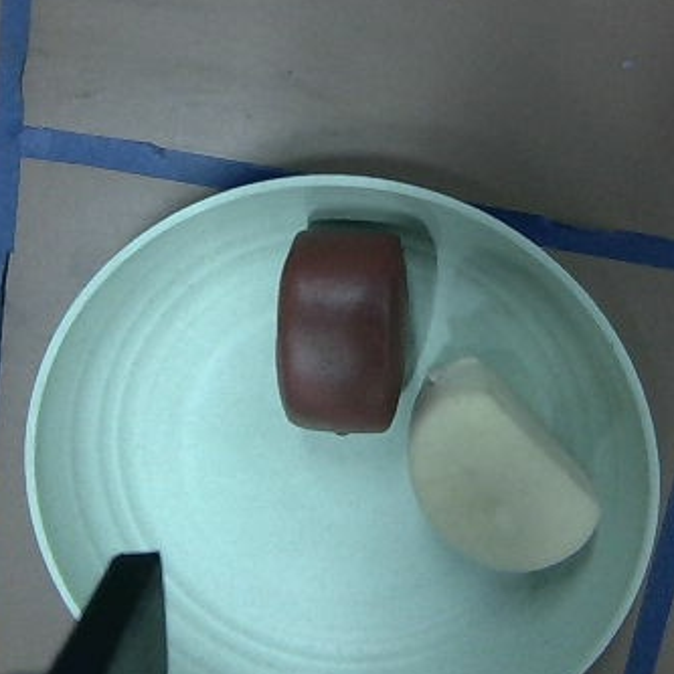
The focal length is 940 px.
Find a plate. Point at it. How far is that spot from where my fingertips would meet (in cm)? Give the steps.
Where the fingertips would meet: pixel (444, 572), depth ≈ 16.0 cm
Plate: pixel (314, 592), depth ≈ 32.7 cm
Ahead = object depth - fingertip depth = 32.7 - 16.0 = 16.7 cm
Right of the fingertips ≈ -3.3 cm
Down from the fingertips ≈ 6.8 cm
Straight-line distance = √(ahead² + right² + down²) = √(16.7² + (-3.3)² + 6.8²) = 18.3 cm
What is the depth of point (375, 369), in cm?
27.0
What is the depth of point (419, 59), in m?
0.29
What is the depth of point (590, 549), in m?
0.30
